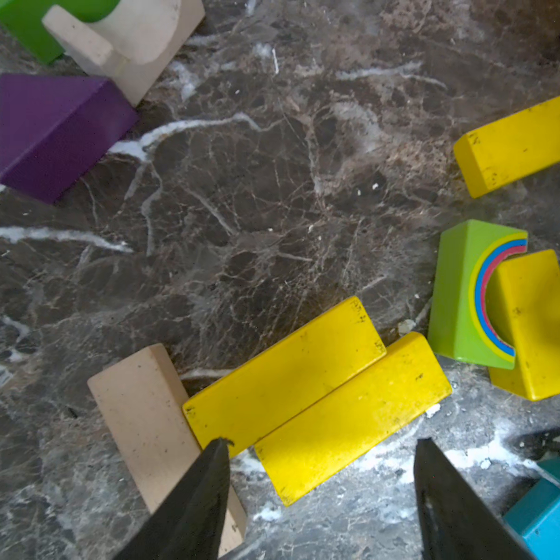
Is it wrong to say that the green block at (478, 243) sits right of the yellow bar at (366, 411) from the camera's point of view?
no
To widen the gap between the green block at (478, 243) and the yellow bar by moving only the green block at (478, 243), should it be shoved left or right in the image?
right
